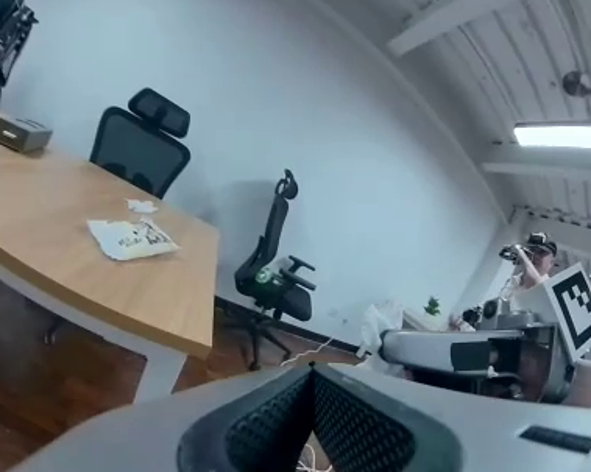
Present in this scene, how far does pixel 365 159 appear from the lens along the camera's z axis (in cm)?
203.2

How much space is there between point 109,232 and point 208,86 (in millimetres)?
1663

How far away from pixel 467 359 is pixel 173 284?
0.433m

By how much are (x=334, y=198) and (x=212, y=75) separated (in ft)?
4.571

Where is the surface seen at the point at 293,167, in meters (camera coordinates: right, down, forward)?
(-0.015, -0.560, 1.883)

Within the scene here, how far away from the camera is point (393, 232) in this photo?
90.27 inches

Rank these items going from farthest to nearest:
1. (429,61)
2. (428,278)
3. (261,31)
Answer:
(428,278) > (429,61) > (261,31)

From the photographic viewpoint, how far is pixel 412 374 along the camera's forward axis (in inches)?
6.25

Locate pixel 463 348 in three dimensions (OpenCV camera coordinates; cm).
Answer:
(11.5, 7.6, 12.9)

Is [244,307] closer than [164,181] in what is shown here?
No

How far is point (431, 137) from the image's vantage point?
7.131 ft

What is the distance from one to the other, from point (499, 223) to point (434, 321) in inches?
80.31

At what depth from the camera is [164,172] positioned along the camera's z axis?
1.245 meters

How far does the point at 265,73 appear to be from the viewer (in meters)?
1.646

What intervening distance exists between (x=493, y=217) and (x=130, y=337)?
399.1 centimetres

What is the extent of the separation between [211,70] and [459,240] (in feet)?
10.498

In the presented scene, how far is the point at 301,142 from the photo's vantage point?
185.3 cm

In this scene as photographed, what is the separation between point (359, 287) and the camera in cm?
231.6

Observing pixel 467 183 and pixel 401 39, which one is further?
pixel 467 183

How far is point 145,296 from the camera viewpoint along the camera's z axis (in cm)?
31.4

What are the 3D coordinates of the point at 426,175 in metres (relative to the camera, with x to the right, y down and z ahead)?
(1.375, -0.659, 2.257)

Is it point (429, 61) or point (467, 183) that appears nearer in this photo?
point (429, 61)

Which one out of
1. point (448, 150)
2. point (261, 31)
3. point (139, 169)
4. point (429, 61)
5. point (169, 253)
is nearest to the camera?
point (169, 253)
